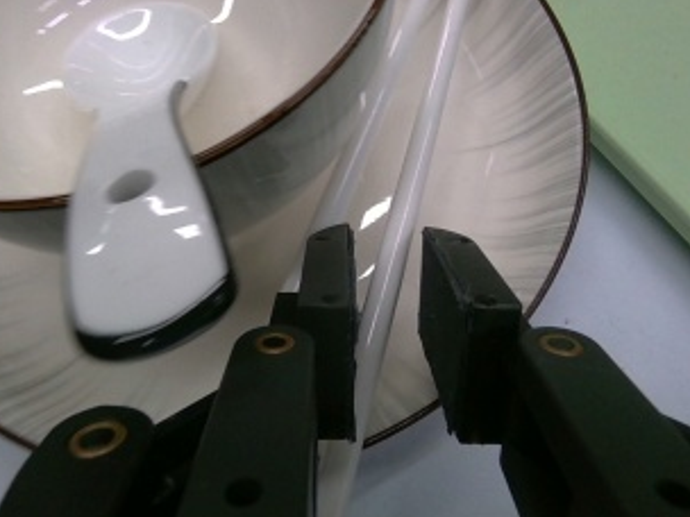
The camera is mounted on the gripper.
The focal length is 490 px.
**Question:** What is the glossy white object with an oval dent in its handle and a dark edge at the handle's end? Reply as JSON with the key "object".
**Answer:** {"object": "spoon"}

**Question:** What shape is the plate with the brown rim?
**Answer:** Round

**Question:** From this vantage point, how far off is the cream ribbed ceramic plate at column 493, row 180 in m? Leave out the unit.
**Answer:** 0.139

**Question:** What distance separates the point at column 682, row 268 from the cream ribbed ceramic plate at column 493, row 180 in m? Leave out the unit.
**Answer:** 0.061

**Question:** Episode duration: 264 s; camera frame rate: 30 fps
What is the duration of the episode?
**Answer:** 264 s

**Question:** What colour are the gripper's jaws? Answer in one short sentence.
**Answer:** The gripper's jaws are black.

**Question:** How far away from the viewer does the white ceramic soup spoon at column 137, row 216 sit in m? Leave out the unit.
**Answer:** 0.066

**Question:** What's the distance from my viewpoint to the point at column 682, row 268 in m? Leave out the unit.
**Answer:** 0.142

